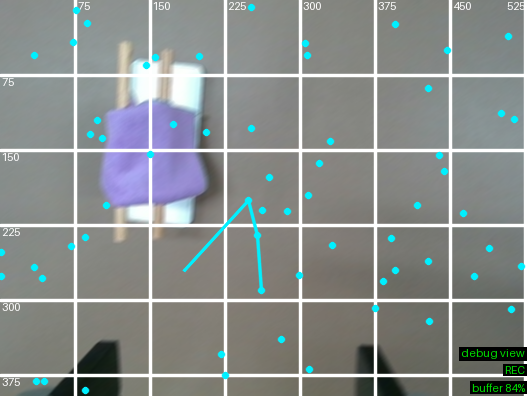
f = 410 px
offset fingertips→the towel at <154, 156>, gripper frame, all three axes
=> left: 12.8 centimetres; up: 10.4 centimetres; forward: 34.9 centimetres
